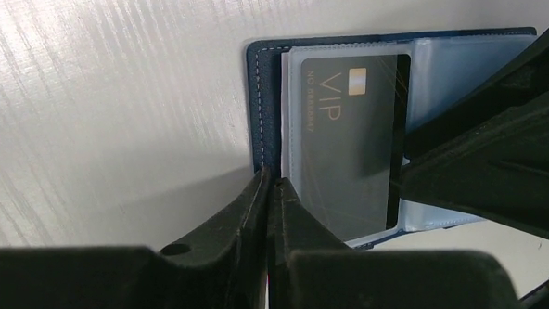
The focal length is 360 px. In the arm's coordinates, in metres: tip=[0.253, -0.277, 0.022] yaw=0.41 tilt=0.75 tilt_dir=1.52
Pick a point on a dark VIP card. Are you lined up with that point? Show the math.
Dark VIP card: pixel (353, 96)
Where the gripper would land, going straight down: (262, 179)
Offset right in the picture: about 0.037 m
Offset up in the picture: about 0.035 m
Picture right, in the arm's axes = (cos(yaw), sin(yaw)) = (cos(0.41), sin(0.41)) = (0.917, 0.399)
Picture up, in the arm's axes = (-sin(yaw), cos(yaw)) = (-0.399, 0.917)
Move = offset right * picture right + offset up * picture up = 0.037 * (0.917, 0.399) + 0.035 * (-0.399, 0.917) = (0.020, 0.047) m
New position = tip + move = (0.253, -0.277) + (0.020, 0.047) = (0.273, -0.230) m
Length of the move = sqrt(0.020^2 + 0.047^2) = 0.051 m
Lined up (within 0.02 m)? 0.051 >= 0.02, so no
